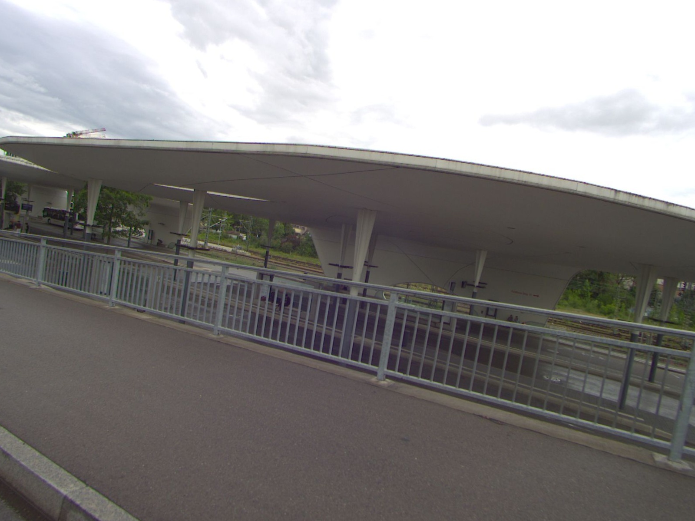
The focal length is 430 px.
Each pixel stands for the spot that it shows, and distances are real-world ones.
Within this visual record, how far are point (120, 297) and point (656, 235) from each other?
14.4 metres

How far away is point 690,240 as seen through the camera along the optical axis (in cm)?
1352

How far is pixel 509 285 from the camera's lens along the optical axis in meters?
42.9

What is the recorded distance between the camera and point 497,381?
70.4 ft

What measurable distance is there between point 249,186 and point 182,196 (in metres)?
19.7

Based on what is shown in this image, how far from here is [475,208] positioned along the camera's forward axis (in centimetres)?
1265

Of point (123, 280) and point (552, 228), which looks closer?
point (123, 280)

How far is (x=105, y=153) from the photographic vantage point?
16.9 m

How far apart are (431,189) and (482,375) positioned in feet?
44.4

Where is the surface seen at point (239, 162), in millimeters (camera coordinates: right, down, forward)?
(-3410, -2957, 13437)

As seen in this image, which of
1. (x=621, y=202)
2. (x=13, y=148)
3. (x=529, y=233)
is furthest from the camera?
(x=13, y=148)

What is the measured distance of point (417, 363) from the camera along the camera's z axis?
75.6 ft

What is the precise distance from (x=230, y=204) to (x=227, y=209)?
202 inches

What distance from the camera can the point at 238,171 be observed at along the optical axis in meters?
14.2

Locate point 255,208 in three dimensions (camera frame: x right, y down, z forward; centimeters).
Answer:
(-684, -373, 3157)

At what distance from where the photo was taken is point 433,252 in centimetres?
4638

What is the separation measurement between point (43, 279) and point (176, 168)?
865 centimetres

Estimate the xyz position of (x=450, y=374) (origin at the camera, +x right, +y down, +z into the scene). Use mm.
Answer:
(5193, 5589, 21804)

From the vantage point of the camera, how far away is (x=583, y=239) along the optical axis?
14.4m

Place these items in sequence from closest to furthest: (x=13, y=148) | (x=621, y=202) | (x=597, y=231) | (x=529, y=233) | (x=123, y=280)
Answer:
(x=123, y=280)
(x=621, y=202)
(x=597, y=231)
(x=529, y=233)
(x=13, y=148)

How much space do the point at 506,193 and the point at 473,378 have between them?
13.2 m

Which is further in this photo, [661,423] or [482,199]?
[661,423]

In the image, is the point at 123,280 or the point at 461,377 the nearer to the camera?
the point at 123,280
